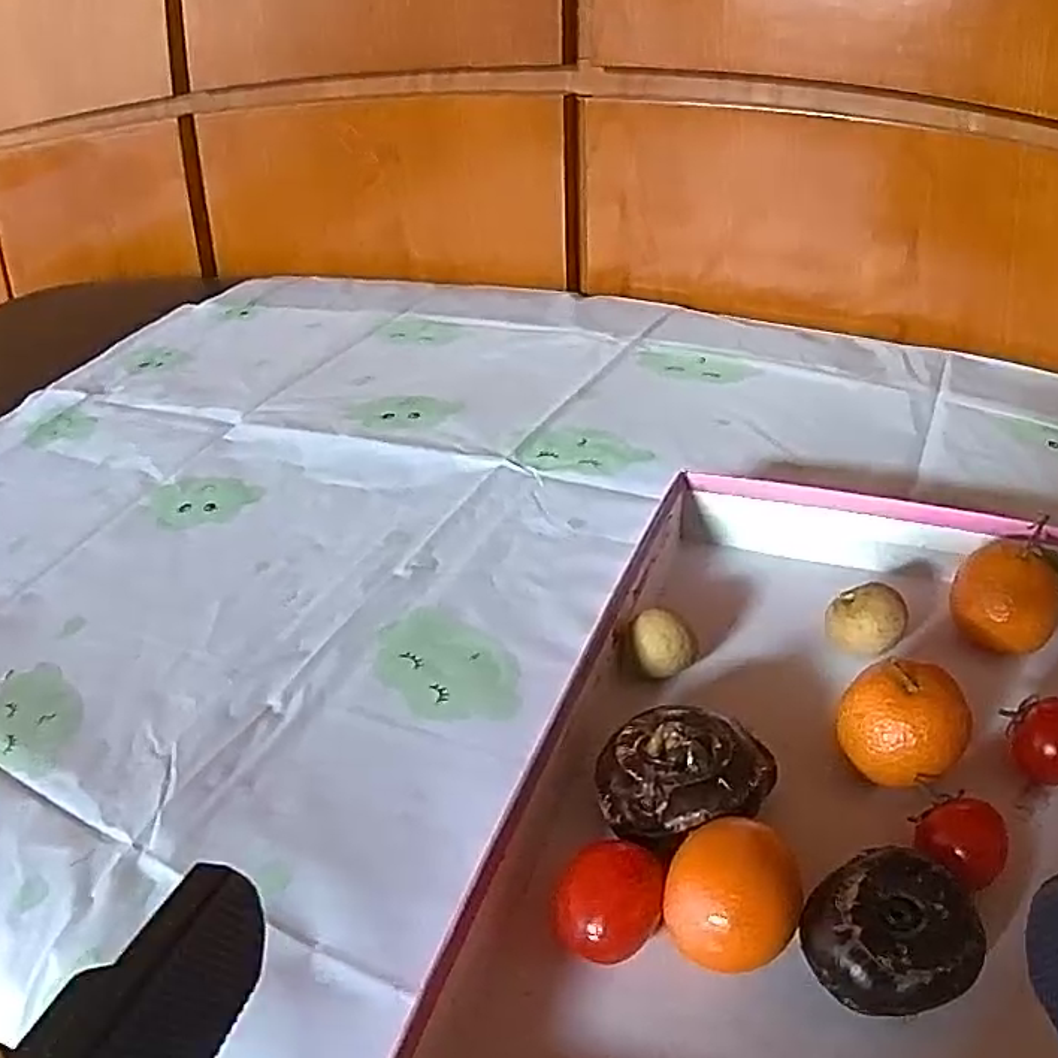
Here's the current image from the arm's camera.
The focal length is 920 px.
### Determine whether the tomato is wider than 4 cm. Answer yes or no.
no

### How far from the dark wrinkled fruit near (892,928) is the tomato near (608,901)? Reply in plain English.
Somewhere around 6.8 cm.

